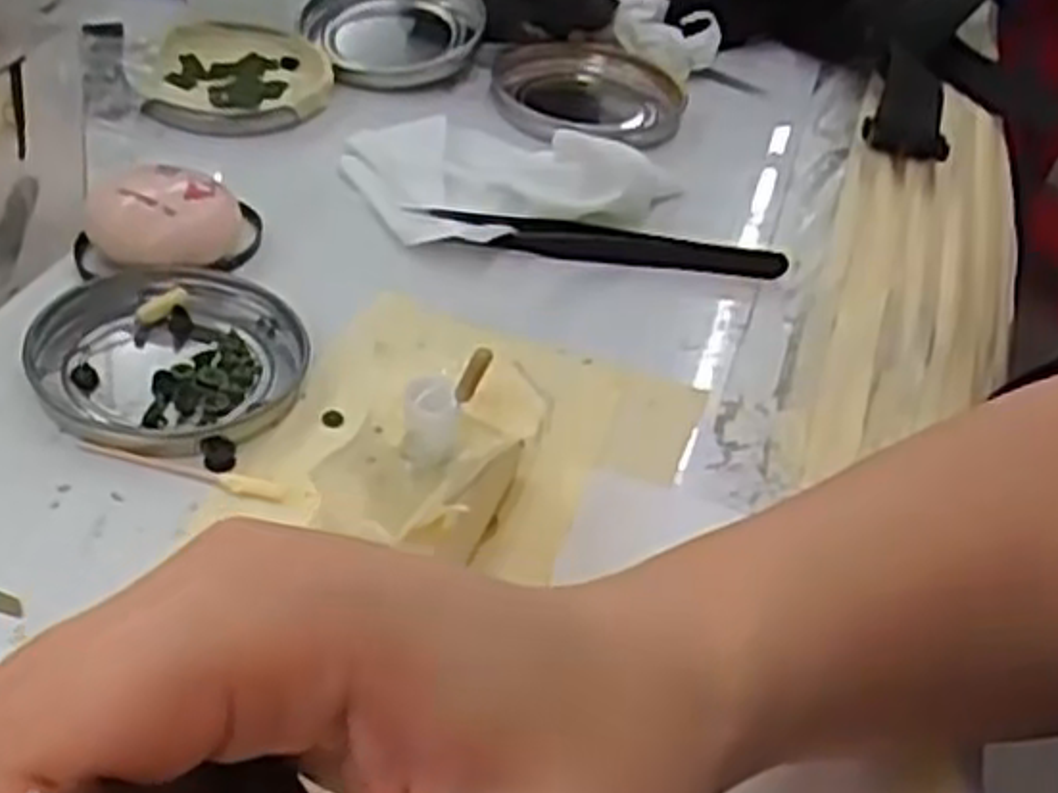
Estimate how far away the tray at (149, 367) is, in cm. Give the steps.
Endpoints: (21, 361), (311, 361)
True size ≈ 8.4 cm
Size in the image = 311 - 21 = 290 px
Focal length ≈ 1270 px
Depth = focal length × true size / size in the image = 1270 × 8.4 / 290 = 36.8 cm
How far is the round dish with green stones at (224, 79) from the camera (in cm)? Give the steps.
Endpoints: (138, 79), (334, 79)
True size ≈ 7.8 cm
Size in the image = 334 - 138 = 196 px
Depth = focal length × true size / size in the image = 1270 × 7.8 / 196 = 50.5 cm
